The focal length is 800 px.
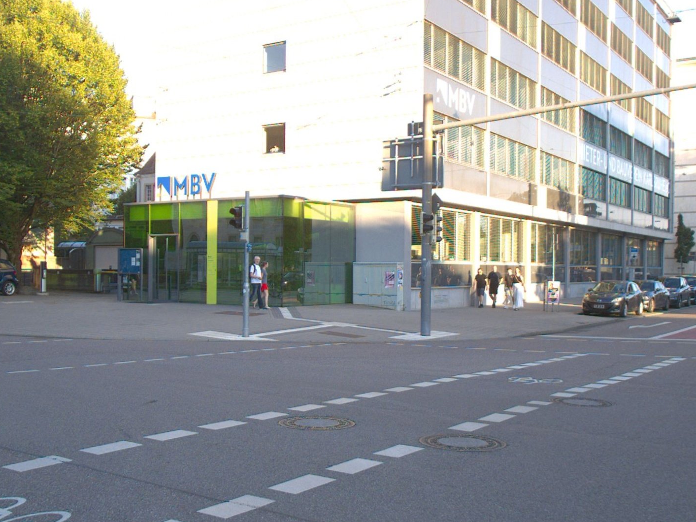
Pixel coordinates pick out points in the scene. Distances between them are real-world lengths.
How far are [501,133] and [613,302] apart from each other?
374 inches

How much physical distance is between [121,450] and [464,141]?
29659mm

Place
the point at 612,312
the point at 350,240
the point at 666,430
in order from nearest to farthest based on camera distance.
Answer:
the point at 666,430 < the point at 350,240 < the point at 612,312

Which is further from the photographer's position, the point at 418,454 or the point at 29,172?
the point at 29,172

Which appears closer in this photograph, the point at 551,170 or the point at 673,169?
the point at 551,170

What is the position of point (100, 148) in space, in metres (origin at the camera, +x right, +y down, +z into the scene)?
(-11.22, -4.85, 35.69)

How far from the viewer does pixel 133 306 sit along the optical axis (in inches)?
1110

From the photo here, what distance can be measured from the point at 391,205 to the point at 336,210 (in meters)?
2.49

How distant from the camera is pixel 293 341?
1905 cm

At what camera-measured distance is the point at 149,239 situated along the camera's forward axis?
3163 cm

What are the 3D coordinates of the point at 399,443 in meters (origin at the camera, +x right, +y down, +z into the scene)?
(0.46, 1.56, 7.11)

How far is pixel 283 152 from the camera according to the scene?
33.9 meters

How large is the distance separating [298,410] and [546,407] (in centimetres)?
279

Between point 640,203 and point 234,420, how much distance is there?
58916mm

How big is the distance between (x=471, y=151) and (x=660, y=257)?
41908 millimetres

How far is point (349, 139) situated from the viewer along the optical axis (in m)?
32.0

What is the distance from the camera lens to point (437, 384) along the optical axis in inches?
431

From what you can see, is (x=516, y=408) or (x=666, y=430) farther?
(x=516, y=408)

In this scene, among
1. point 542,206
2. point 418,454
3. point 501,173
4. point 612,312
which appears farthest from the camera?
point 542,206

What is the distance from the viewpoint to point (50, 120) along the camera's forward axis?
3431 cm

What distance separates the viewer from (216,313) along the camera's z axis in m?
25.1

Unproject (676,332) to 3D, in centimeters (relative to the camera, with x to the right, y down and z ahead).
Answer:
(958, 198, 2364)

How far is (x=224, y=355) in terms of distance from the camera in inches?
598
